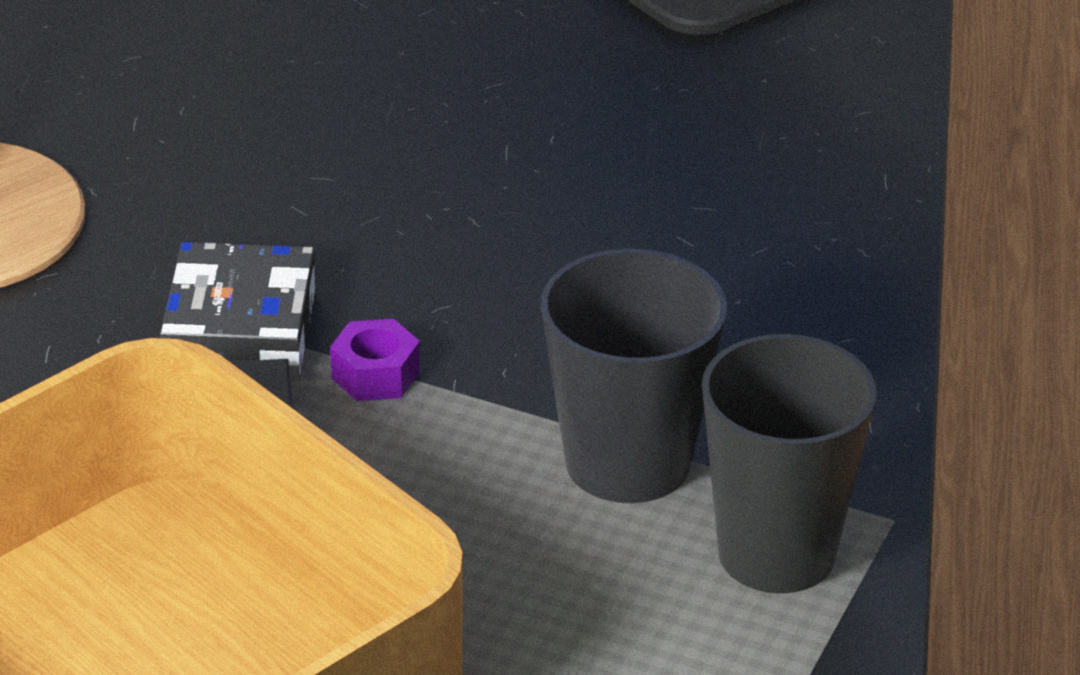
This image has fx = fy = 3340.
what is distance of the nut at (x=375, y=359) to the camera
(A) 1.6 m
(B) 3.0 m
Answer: A
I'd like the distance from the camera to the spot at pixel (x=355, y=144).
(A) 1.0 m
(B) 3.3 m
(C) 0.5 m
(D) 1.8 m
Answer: D
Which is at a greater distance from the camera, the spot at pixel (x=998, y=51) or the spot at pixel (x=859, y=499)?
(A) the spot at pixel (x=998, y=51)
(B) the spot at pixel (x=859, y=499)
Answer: A
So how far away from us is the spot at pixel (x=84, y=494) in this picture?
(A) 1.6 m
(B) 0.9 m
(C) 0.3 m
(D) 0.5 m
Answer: A
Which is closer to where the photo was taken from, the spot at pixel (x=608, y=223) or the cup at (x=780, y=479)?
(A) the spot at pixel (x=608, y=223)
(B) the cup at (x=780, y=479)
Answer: B
